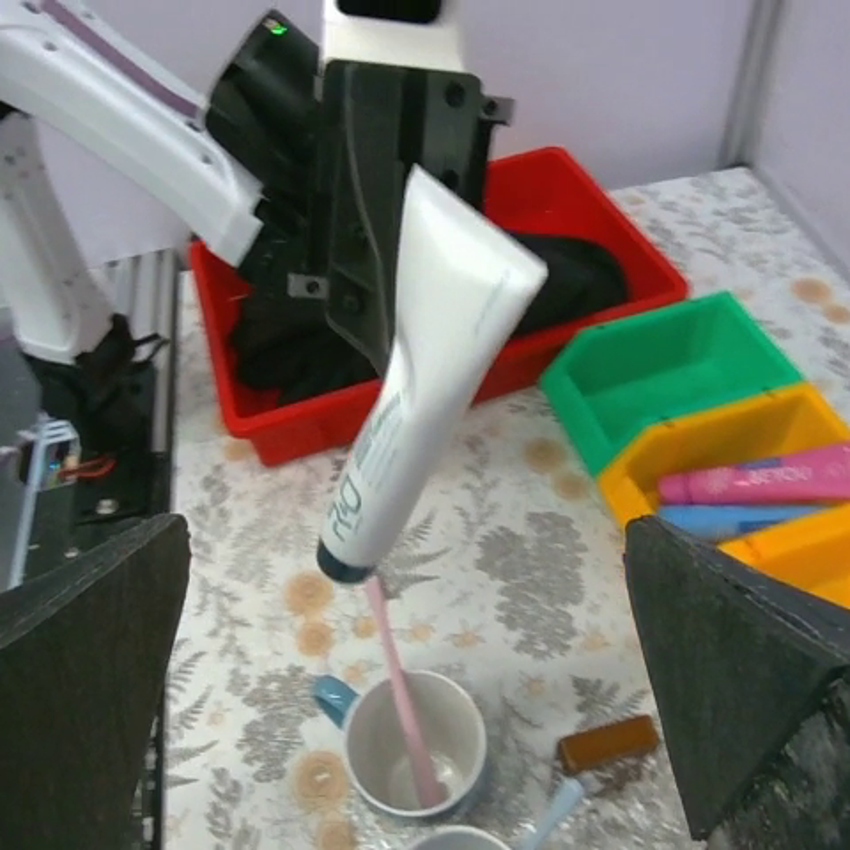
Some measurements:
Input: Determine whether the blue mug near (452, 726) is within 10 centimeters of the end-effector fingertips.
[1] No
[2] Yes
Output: [1]
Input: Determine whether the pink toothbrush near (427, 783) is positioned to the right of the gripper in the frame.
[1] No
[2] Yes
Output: [2]
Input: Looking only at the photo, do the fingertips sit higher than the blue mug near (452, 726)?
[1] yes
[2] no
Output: [1]
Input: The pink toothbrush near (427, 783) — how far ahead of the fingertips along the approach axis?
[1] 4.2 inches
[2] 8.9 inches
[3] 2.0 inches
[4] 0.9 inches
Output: [3]
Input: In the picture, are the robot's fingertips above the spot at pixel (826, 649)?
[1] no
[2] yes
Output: [2]
